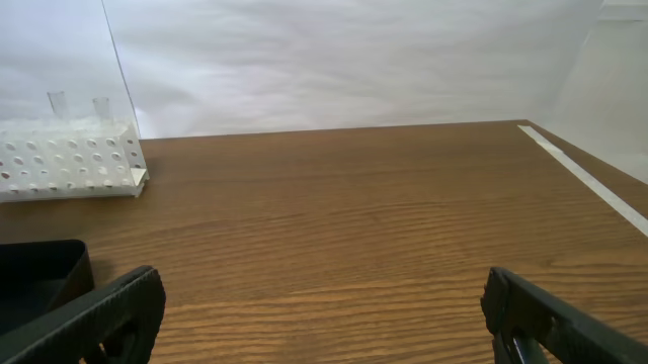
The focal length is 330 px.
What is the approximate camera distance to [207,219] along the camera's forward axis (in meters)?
0.403

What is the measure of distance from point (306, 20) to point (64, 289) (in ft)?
1.575

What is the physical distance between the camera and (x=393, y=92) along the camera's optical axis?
2.069 feet

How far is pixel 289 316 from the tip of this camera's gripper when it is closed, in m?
0.213

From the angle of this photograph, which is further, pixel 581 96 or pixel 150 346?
pixel 581 96

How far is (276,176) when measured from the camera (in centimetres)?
49.4

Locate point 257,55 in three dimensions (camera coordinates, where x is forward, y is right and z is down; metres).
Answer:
(0.553, -0.112, -0.219)

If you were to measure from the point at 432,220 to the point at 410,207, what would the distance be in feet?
0.113

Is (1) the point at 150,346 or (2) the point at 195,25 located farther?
(2) the point at 195,25

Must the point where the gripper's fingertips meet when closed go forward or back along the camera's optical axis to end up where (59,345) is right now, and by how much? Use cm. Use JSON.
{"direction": "back", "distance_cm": 3.6}

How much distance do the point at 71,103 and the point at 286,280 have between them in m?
0.496

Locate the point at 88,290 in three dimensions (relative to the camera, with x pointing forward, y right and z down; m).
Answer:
(0.291, -0.209, 0.094)

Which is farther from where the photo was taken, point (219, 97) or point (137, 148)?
point (219, 97)

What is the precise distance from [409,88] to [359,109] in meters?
0.102

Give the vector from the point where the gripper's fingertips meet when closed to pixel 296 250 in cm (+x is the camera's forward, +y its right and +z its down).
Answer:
(26.4, -3.1, 4.2)

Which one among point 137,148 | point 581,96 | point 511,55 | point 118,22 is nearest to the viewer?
point 137,148

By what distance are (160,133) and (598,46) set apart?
85.5 cm

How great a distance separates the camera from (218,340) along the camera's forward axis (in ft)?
0.886

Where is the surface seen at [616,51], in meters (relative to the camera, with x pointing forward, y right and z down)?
(0.649, 0.577, -0.266)

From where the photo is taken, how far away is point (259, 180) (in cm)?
48.4

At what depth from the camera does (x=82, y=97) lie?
541 millimetres

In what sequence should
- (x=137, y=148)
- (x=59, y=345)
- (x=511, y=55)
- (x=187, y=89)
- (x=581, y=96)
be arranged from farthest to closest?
(x=581, y=96) → (x=511, y=55) → (x=187, y=89) → (x=137, y=148) → (x=59, y=345)

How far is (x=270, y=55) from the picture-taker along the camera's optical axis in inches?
21.91

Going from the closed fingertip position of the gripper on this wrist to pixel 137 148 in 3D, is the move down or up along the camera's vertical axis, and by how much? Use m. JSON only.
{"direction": "up", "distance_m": 0.078}

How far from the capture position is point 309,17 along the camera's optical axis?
21.01 inches

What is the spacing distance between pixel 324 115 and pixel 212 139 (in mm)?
213

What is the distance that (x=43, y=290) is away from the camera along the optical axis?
0.997 feet
